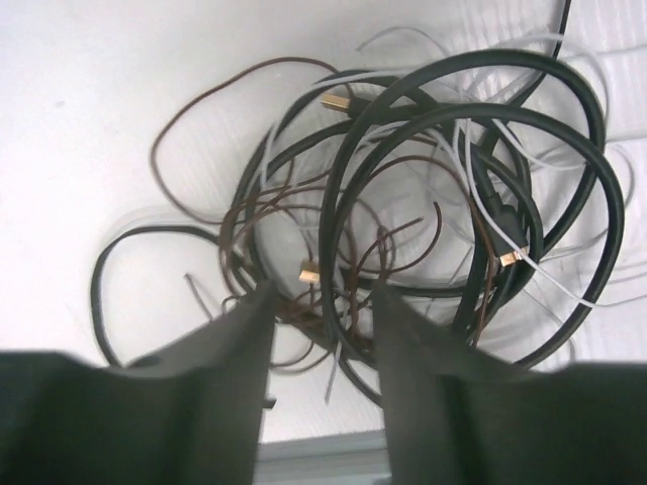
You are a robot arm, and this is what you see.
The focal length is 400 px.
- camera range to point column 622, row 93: 16.5 centimeters
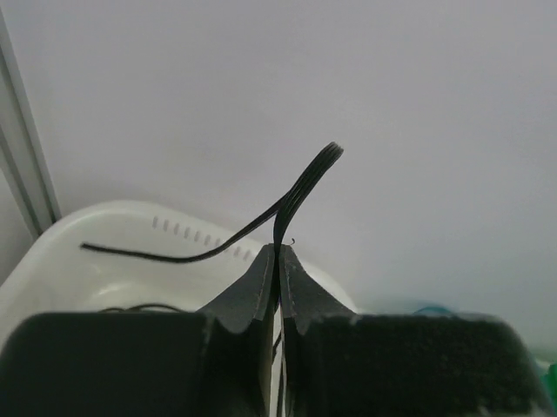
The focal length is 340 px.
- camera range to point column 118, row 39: 26.2 centimeters
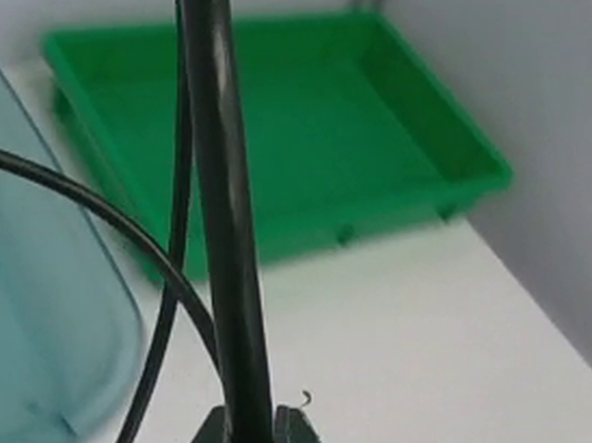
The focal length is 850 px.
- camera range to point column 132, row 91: 75.5 centimeters
